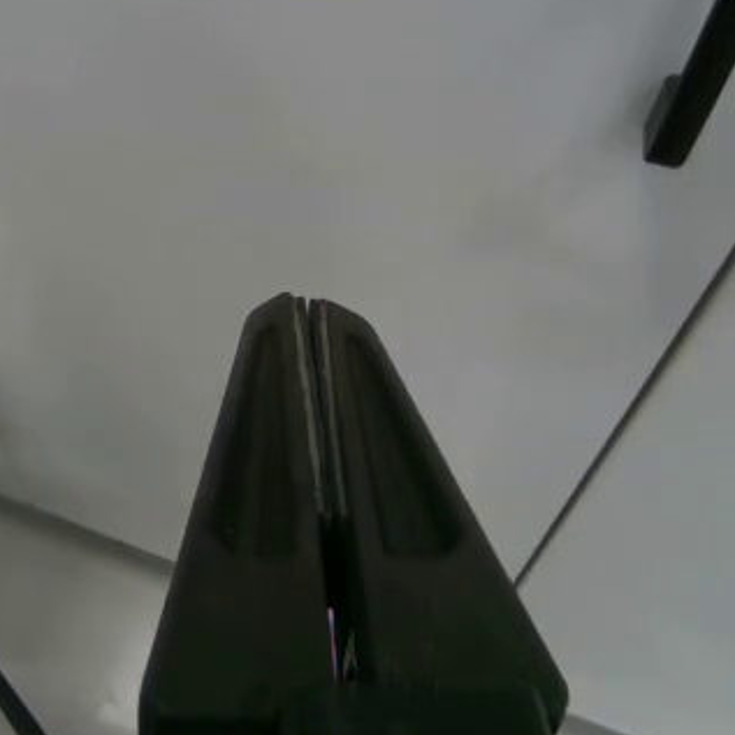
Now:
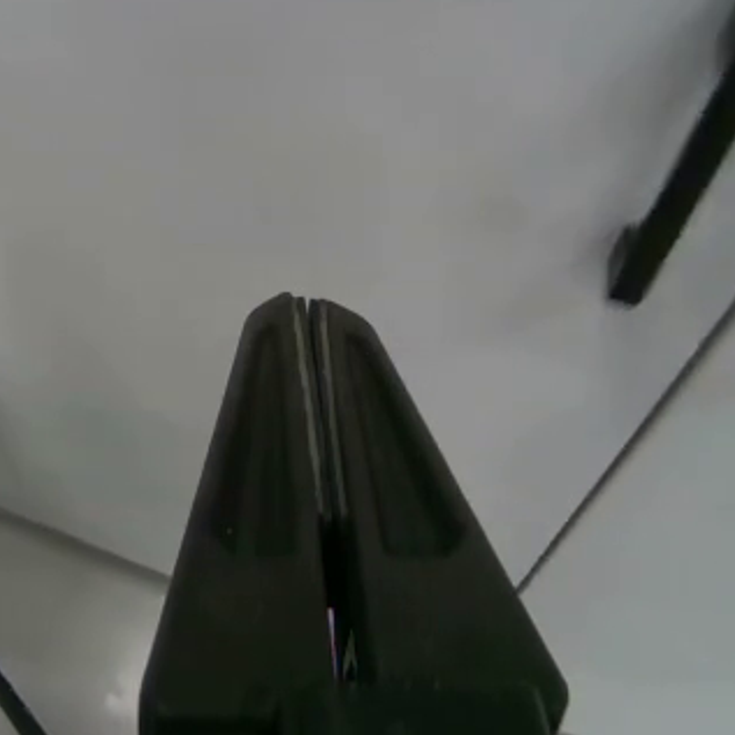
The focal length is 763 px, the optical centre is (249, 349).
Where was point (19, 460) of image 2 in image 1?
[12, 431]
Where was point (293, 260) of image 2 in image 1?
[301, 158]
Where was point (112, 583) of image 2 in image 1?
[111, 572]
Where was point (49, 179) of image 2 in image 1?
[40, 81]
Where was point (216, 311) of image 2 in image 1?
[219, 229]
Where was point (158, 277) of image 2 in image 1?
[157, 192]
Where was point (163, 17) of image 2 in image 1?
out of view
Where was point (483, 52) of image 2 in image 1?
out of view
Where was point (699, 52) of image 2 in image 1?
out of view
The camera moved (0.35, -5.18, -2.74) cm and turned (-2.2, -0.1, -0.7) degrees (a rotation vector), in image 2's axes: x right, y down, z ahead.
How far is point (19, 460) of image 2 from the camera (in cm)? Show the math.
In image 1: (12, 431)
Lens distortion: small
With the camera's turn undone = (12, 431) rotated by (2.2, 0.1, 0.7) degrees = (13, 399)
Shift in y = 399 − 460 = -61 px
Pixels from centre = 399 − 349 = 50 px
Depth = (focal length × move down − pixels from centre × move ahead) ÷ shift = (763 × (-5.18) − 50 × (-2.74)) ÷ (-61) = (-3952.34 − (-137)) ÷ (-61) = -3815.34 ÷ (-61) = 62.5 cm
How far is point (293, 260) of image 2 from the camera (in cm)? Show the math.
In image 1: (301, 158)
Lens distortion: small
With the camera's turn undone = (301, 158) rotated by (2.2, 0.1, 0.7) degrees = (305, 127)
Shift in y = 127 − 260 = -133 px
Pixels from centre = 127 − 349 = -222 px
Depth = (focal length × move down − pixels from centre × move ahead) ÷ shift = (763 × (-5.18) − (-222) × (-2.74)) ÷ (-133) = (-3952.34 − 608.28) ÷ (-133) = -4560.62 ÷ (-133) = 34.3 cm
